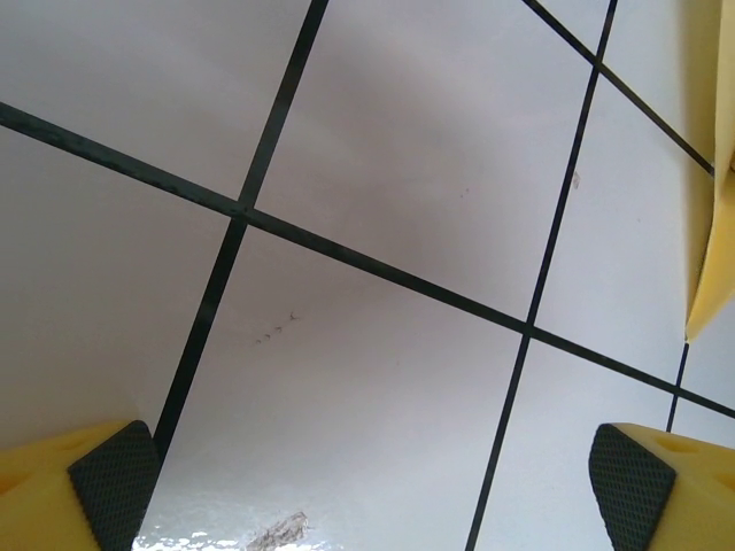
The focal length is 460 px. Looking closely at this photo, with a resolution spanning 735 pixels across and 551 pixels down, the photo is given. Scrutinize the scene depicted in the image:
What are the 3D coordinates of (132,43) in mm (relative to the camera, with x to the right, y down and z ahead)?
(-48, -48, 92)

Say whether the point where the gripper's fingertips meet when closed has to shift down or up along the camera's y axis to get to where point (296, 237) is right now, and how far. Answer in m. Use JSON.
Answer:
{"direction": "up", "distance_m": 0.044}

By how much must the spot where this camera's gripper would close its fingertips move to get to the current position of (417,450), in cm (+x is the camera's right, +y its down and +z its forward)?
(1.4, 1.5, 3.6)

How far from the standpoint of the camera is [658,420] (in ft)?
0.625

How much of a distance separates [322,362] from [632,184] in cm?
14.2

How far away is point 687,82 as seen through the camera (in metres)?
0.192

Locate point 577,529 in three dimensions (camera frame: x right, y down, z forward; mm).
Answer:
(78, 93, 167)

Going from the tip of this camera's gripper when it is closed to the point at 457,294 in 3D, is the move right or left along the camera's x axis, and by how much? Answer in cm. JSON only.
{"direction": "right", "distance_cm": 2.6}

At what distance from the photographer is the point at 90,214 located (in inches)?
3.52

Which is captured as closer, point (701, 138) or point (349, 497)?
point (349, 497)

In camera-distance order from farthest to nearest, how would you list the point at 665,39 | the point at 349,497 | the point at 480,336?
the point at 665,39
the point at 480,336
the point at 349,497

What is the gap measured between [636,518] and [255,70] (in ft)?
0.390

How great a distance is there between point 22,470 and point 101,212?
4.8cm

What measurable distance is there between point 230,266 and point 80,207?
3.1 centimetres

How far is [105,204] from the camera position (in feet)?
0.297

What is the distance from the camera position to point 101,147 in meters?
0.090

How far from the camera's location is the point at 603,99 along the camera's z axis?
16.5cm

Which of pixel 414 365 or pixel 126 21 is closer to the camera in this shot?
pixel 126 21

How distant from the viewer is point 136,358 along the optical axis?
0.309 feet

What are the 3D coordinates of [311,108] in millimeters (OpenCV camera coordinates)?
(-13, -42, 111)

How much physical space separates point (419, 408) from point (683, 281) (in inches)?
5.69

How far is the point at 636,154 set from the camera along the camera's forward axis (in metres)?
0.176

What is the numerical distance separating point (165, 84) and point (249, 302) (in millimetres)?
50

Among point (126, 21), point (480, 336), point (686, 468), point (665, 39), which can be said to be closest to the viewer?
point (686, 468)

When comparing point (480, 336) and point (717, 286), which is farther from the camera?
point (717, 286)

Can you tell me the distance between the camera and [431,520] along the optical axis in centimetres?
13.3

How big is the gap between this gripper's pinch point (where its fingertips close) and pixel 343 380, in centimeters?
2.6
